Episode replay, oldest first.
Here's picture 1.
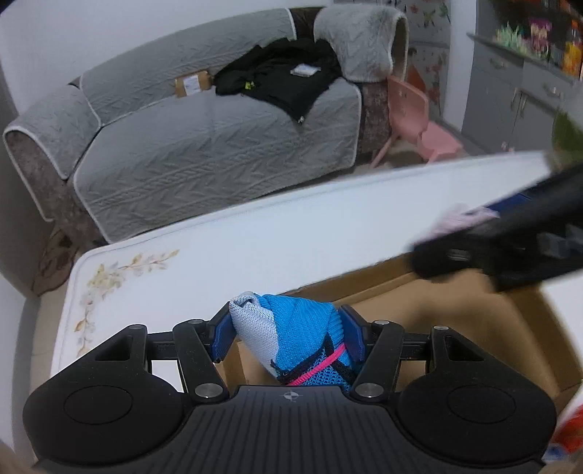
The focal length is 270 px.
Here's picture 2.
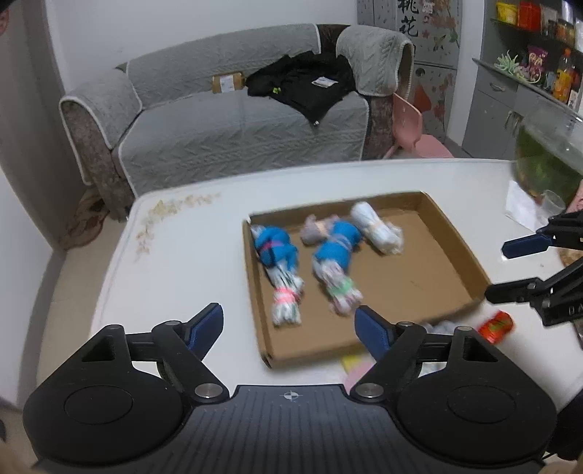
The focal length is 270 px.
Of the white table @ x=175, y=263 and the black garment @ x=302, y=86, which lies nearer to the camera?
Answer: the white table
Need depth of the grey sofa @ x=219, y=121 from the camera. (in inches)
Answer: 38.3 inches
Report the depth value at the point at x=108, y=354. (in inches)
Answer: 3.0 inches
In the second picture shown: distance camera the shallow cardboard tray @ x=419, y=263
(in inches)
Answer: 14.9 inches
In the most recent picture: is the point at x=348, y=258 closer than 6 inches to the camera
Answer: no
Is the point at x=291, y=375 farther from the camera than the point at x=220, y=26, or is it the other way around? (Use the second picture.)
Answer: the point at x=220, y=26
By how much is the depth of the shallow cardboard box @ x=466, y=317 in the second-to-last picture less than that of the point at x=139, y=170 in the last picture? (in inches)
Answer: 29.4 inches
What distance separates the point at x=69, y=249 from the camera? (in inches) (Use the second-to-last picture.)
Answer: 41.0 inches
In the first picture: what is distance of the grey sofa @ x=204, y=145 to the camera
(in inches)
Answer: 32.1 inches
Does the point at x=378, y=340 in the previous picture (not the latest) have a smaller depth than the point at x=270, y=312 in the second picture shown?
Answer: yes
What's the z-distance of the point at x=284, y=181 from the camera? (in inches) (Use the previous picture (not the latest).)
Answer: 38.8 inches
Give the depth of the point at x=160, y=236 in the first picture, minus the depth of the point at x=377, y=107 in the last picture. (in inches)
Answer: -27.2 inches
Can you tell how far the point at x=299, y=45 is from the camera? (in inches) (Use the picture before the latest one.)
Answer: 34.5 inches
